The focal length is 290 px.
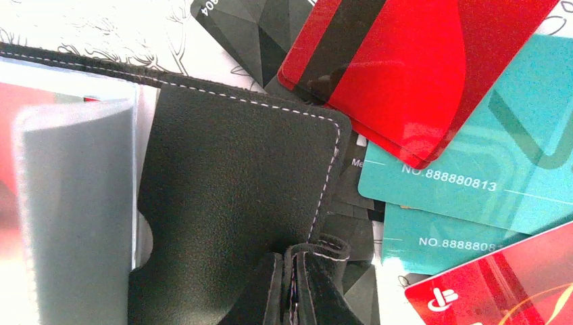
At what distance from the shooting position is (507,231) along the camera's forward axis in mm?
89

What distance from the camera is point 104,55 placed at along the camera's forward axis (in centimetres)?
10.2

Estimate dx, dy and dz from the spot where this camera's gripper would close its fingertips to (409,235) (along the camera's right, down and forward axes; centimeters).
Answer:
(3.9, -1.0, 0.1)

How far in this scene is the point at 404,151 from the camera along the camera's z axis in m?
0.09

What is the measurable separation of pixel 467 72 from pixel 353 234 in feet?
0.20

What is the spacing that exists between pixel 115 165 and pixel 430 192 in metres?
0.10

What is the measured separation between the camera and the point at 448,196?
90 millimetres

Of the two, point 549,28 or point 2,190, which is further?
point 2,190

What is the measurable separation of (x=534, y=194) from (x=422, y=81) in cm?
4.7

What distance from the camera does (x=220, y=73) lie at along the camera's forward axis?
96mm

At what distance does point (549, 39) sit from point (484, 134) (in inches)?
1.09

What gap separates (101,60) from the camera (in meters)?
0.10

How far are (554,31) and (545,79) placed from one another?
0.01m

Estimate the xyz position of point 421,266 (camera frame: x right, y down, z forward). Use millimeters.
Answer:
(46, 34, 98)

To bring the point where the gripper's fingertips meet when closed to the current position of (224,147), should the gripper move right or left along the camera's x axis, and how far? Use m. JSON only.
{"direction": "left", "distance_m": 0.021}

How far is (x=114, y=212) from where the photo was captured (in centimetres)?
9.2

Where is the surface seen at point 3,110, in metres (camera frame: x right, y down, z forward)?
(-0.095, -0.018, 0.096)

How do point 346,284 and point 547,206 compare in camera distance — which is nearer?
point 547,206

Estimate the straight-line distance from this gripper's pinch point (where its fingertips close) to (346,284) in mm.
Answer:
24

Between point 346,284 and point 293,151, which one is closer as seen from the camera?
point 293,151

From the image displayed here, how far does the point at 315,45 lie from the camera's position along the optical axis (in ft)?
0.28

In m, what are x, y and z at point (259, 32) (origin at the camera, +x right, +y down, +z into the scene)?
(-0.009, -0.041, 0.090)

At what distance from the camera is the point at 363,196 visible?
9.5 centimetres

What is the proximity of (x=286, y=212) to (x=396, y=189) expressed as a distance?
0.04 metres
